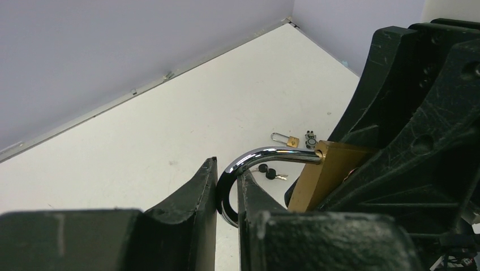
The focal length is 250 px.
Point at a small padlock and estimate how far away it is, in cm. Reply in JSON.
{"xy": [292, 140], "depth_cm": 63.1}
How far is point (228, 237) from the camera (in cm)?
4.5
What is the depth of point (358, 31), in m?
0.746
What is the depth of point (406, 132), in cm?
10.0
